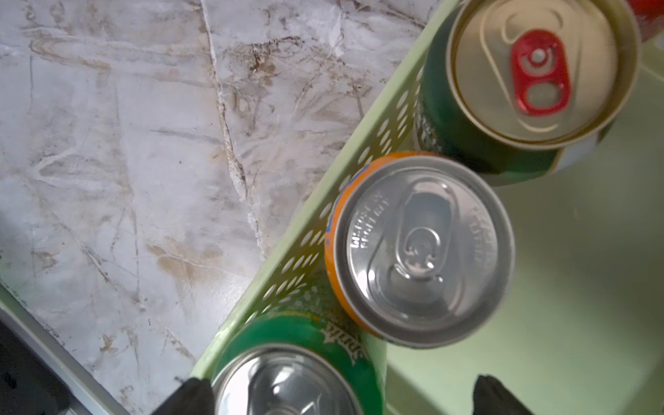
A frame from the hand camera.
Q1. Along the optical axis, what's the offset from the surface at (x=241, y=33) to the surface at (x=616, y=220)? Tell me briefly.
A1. -51 millimeters.

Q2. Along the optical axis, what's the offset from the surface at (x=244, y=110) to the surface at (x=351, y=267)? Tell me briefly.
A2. -136 millimeters.

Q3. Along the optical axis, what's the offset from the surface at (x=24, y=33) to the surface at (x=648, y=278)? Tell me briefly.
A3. -87 millimeters.

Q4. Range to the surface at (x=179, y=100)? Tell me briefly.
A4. About 249 millimeters from the camera.

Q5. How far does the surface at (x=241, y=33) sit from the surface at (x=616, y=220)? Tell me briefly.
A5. Just about 272 millimeters.

